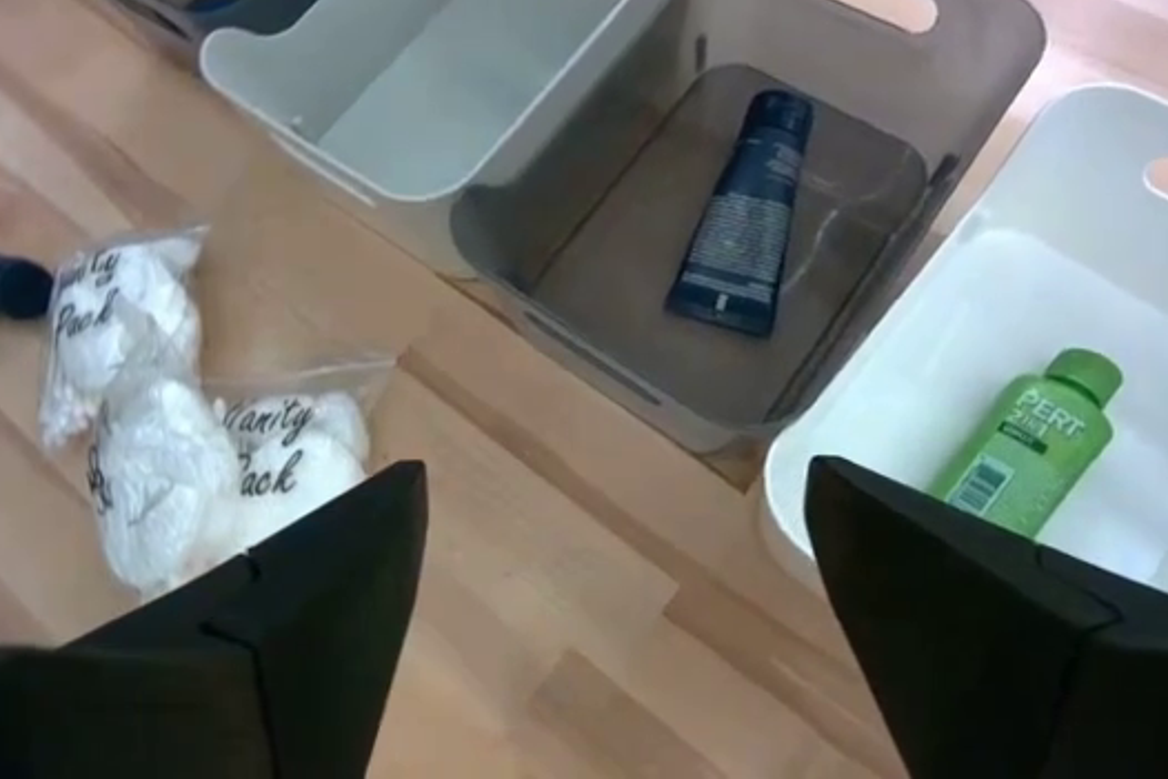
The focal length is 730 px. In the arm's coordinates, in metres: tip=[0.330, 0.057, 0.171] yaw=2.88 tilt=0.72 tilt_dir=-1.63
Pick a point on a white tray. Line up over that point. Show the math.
White tray: at (1158, 245)
Spot straight below the gripper: (673, 581)
Offset right in the picture ≈ 0.186 m
Offset up in the picture ≈ 0.119 m
Picture right, in the arm's axes = (cos(yaw), sin(yaw)) = (cos(2.88), sin(2.88)) = (-0.966, 0.259)
Picture up, in the arm's axes = (-sin(yaw), cos(yaw)) = (-0.259, -0.966)
Move = offset right × picture right + offset up × picture up = 0.186 × (-0.966, 0.259) + 0.119 × (-0.259, -0.966) = (-0.210, -0.067) m
Target = tip + move = (0.330, 0.057) + (-0.210, -0.067) = (0.120, -0.010) m
Length of the move = √((-0.210)² + (-0.067)²) = 0.220 m
Lined up before the move (within 0.02 m)? 0.220 ≥ 0.02, so no
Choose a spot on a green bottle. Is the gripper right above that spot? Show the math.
Green bottle: at (1029, 431)
Spot straight below the gripper: (673, 581)
Offset right in the picture ≈ 0.127 m
Offset up in the picture ≈ 0.048 m
Picture right, in the arm's axes = (cos(yaw), sin(yaw)) = (cos(2.88), sin(2.88)) = (-0.966, 0.259)
Picture up, in the arm's axes = (-sin(yaw), cos(yaw)) = (-0.259, -0.966)
Move = offset right × picture right + offset up × picture up = 0.127 × (-0.966, 0.259) + 0.048 × (-0.259, -0.966) = (-0.135, -0.013) m
Target = tip + move = (0.330, 0.057) + (-0.135, -0.013) = (0.195, 0.044) m
Length of the move = √((-0.135)² + (-0.013)²) = 0.136 m
Lined up (within 0.02 m)? 0.136 ≥ 0.02, so no
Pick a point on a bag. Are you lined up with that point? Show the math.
Bag: at (225, 451)
Spot straight below the gripper: (673, 581)
Offset right in the picture ≈ -0.162 m
Offset up in the picture ≈ 0.044 m
Picture right, in the arm's axes = (cos(yaw), sin(yaw)) = (cos(2.88), sin(2.88)) = (-0.966, 0.259)
Picture up, in the arm's axes = (-sin(yaw), cos(yaw)) = (-0.259, -0.966)
Move = offset right × picture right + offset up × picture up = -0.162 × (-0.966, 0.259) + 0.044 × (-0.259, -0.966) = (0.145, -0.084) m
Target = tip + move = (0.330, 0.057) + (0.145, -0.084) = (0.475, -0.027) m
Length of the move = √(0.145² + (-0.084)²) = 0.168 m
Lined up (within 0.02 m)? 0.168 ≥ 0.02, so no
